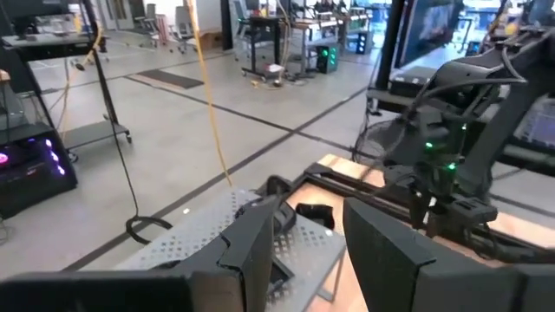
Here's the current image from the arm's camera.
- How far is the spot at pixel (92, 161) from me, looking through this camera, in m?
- Close to 2.428 m.
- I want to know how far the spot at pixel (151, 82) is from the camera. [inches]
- I'd estimate 167.1 in.
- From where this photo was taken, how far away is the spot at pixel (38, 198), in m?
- The spot at pixel (38, 198) sits about 1.951 m away.
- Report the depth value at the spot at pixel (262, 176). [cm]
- Around 228.2 cm.
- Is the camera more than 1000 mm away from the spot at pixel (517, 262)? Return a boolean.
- False
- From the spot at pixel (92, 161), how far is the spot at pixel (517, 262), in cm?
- Somewhere around 282.6 cm.
